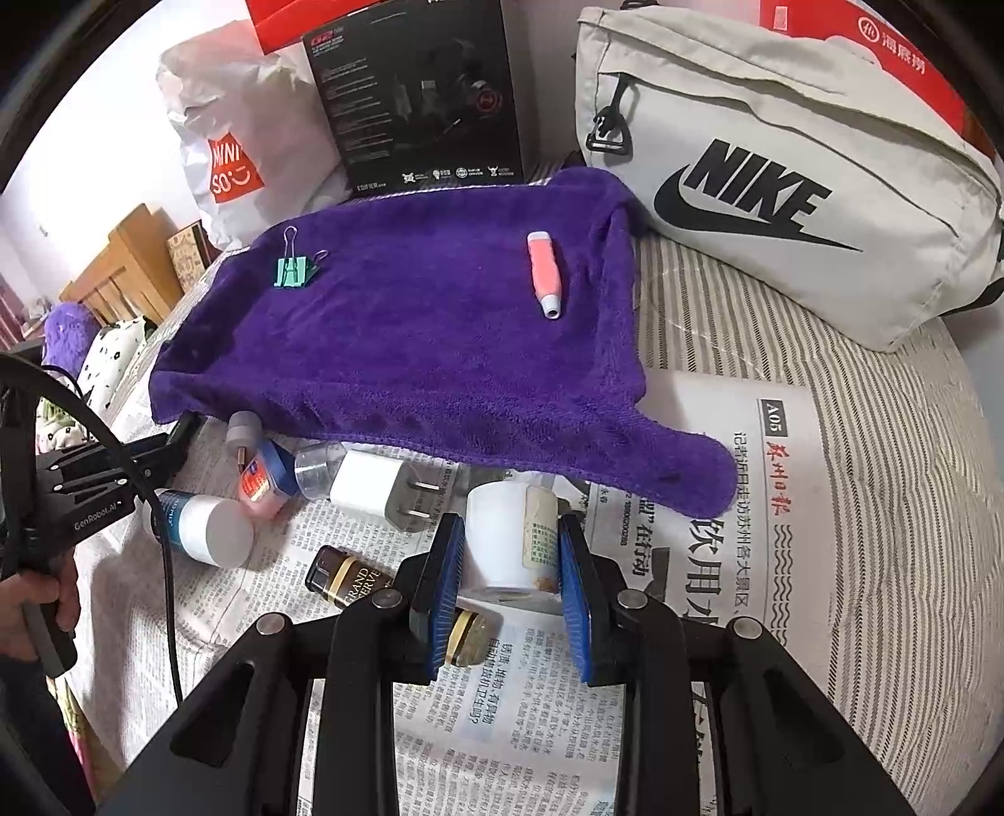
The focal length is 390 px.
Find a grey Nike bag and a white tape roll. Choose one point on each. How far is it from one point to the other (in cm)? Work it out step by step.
Grey Nike bag: at (782, 157), depth: about 14.5 cm
White tape roll: at (510, 556), depth: about 9.6 cm
Gap in the image plane: about 25.6 cm
Depth gap = 14.5 - 9.6 = 4.9 cm
Distance = sqrt(gap in the image plane^2 + depth gap^2) = sqrt(25.6^2 + 4.9^2) = 26.1 cm
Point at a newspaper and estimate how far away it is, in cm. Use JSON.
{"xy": [503, 735], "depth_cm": 10.8}
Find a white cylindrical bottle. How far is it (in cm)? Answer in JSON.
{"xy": [211, 528], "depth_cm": 13.8}
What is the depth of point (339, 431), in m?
0.180
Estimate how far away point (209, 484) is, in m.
0.189
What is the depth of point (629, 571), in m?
0.140
